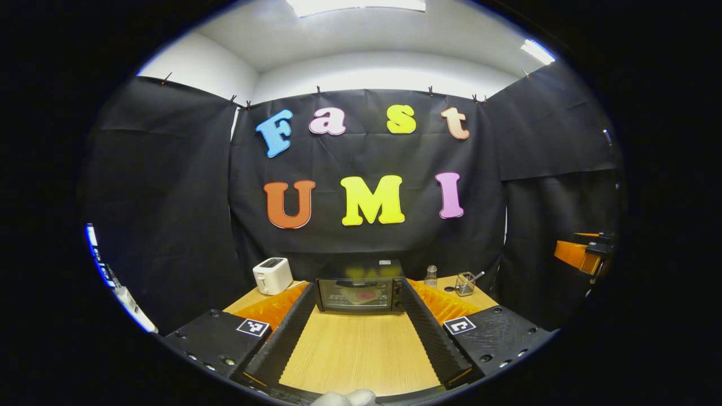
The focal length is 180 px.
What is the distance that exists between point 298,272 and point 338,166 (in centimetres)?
74.6

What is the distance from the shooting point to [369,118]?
99.7 cm

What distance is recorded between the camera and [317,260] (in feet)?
3.16

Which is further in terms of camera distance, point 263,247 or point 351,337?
point 263,247

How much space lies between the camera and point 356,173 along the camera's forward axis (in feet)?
3.28

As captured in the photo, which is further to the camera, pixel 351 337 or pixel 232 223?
pixel 232 223

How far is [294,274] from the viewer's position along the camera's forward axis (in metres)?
0.96

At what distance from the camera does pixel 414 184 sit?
0.99m

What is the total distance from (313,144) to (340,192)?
1.214ft

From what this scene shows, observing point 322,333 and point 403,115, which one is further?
point 403,115

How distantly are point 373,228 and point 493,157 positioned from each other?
980mm

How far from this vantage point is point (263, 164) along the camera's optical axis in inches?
39.11

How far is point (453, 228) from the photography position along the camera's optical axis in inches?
37.74

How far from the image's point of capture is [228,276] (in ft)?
2.64

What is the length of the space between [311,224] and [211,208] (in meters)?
0.61

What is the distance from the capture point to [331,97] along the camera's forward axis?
100.3cm

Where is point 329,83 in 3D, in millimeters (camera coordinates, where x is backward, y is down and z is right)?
(-1020, -1042, -219)

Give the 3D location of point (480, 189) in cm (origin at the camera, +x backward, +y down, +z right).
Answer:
(-94.9, -12.9, 76.4)

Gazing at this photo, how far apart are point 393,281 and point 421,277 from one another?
51.0 centimetres

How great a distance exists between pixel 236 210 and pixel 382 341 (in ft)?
3.52

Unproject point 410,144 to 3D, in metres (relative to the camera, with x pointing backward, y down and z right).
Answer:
(-1.000, -0.434, 0.313)
